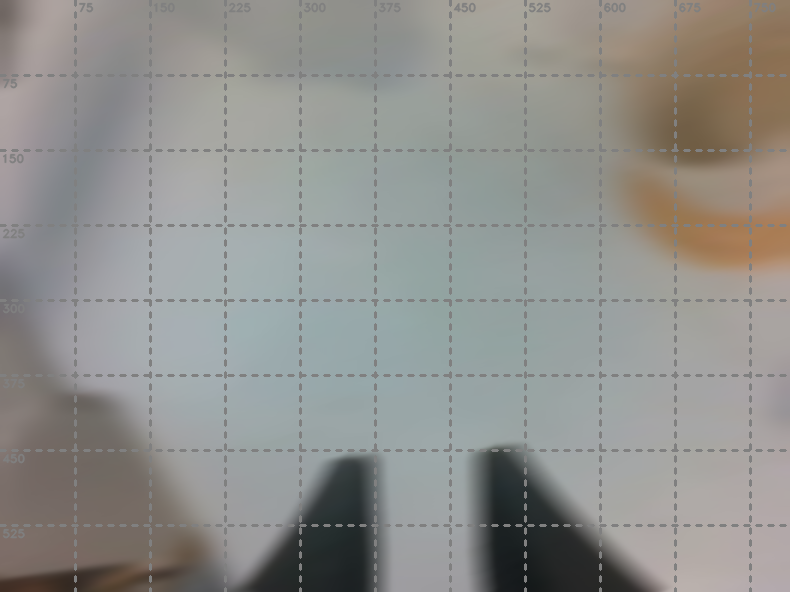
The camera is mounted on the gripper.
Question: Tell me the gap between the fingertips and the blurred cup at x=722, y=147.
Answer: 17.6cm

